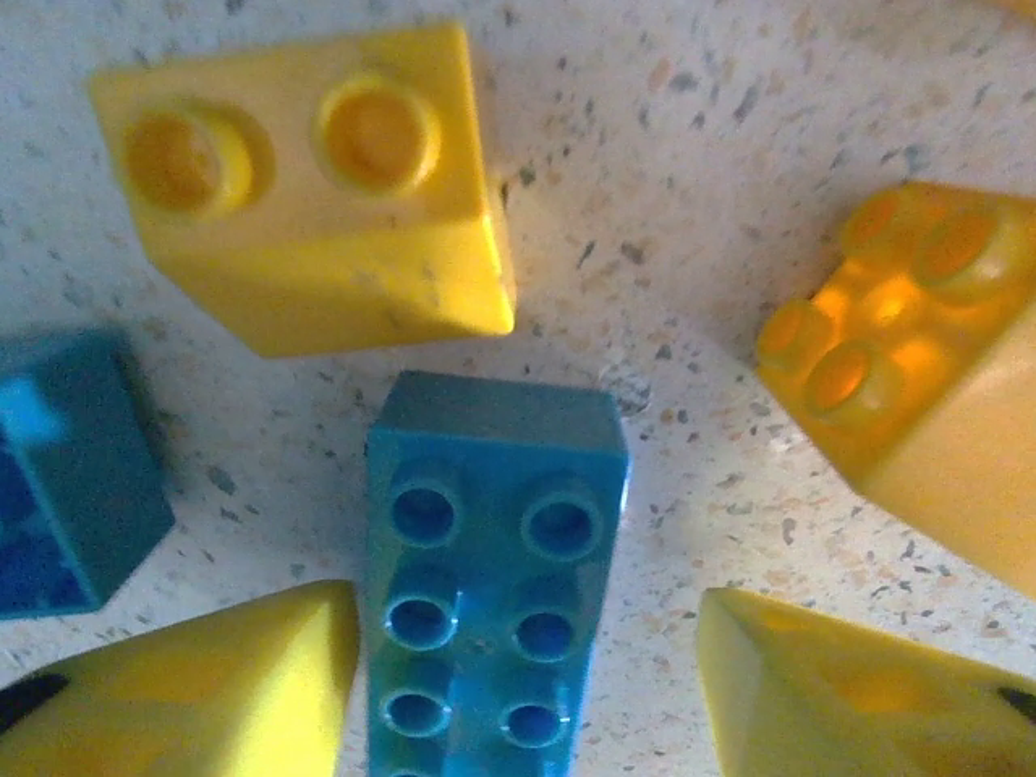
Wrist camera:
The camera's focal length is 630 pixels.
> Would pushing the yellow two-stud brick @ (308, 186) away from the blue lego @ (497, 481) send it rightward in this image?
no
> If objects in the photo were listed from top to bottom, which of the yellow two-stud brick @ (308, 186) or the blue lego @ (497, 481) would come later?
the blue lego
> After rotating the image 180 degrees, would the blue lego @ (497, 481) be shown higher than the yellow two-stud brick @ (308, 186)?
yes
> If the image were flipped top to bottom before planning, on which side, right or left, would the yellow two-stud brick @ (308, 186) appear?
left
